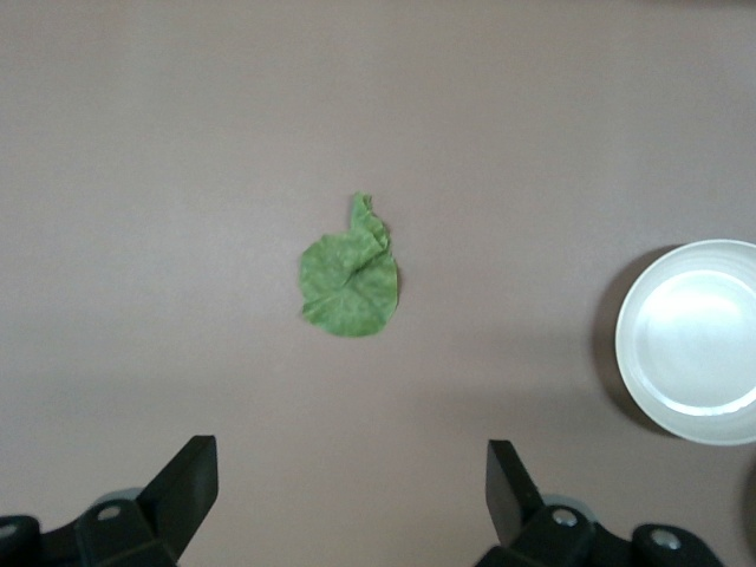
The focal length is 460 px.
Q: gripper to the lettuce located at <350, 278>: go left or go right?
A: Left
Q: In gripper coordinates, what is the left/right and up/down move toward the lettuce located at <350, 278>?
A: 2.3 centimeters left, 4.6 centimeters up
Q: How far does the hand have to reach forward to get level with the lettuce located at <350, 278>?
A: 31.3 centimeters
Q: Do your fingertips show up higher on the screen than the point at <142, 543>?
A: Yes
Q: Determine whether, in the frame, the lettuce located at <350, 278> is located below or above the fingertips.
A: Above
